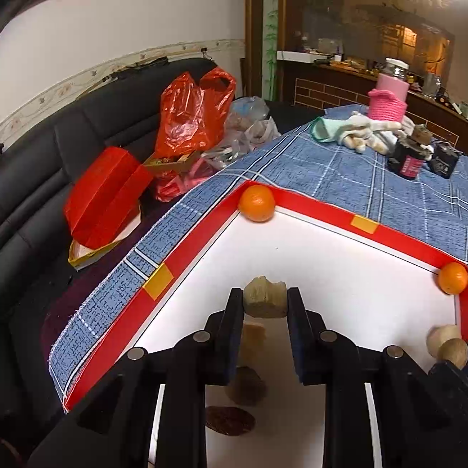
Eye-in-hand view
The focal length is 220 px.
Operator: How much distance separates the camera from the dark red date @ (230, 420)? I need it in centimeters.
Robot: Estimated at 9.1 cm.
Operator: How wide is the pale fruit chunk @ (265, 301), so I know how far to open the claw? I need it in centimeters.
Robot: 2.2 cm wide.
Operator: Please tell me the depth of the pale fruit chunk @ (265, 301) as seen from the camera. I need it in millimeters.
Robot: It's 105 mm away.
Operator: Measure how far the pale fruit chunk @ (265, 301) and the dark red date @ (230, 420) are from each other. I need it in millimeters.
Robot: The distance is about 75 mm.
